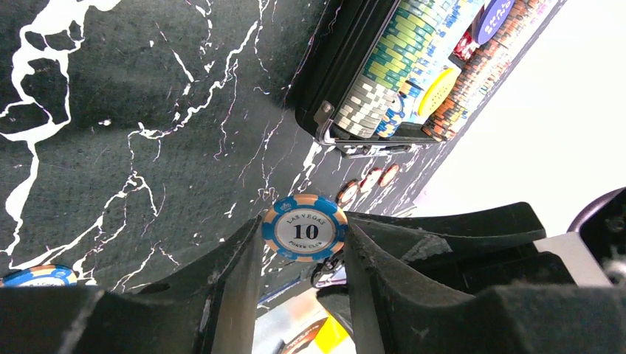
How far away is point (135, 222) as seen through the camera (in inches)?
7.28

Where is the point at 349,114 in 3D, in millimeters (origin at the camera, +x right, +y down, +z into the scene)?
(27, -41, 201)

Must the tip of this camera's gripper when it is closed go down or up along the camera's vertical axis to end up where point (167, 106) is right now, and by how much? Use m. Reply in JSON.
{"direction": "up", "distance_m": 0.053}

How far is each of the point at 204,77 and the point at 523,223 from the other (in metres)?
0.187

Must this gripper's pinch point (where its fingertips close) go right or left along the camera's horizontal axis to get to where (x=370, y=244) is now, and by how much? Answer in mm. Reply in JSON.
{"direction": "right", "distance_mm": 23}

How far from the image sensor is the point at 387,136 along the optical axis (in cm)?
25.0

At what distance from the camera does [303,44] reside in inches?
7.35

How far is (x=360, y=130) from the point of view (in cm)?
20.5

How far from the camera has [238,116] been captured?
188mm

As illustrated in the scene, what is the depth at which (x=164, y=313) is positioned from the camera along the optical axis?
0.045 m

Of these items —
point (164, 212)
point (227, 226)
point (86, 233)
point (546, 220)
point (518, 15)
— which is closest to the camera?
point (86, 233)

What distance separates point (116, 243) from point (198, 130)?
0.274 ft

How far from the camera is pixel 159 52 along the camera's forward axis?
0.133 meters

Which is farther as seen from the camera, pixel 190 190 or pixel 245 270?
pixel 190 190

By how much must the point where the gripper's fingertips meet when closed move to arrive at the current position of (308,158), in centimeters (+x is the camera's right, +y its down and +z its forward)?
(0.3, -3.6, 12.9)

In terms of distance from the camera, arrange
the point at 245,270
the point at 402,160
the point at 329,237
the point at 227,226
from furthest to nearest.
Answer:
the point at 402,160
the point at 227,226
the point at 329,237
the point at 245,270

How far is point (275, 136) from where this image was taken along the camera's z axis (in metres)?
0.226

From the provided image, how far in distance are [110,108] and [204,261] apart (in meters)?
0.088

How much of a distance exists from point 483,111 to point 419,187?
0.216 meters

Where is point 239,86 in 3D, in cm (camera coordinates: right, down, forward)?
(-3.7, -5.1, 17.4)

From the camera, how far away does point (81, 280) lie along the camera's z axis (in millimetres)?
33

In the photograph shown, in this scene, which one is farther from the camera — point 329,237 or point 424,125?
point 424,125

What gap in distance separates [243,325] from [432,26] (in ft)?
0.589

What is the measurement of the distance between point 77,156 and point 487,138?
75.2 cm

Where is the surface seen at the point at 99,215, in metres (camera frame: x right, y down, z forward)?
(-0.108, 0.019, 0.165)

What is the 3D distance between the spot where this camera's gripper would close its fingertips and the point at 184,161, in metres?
0.081
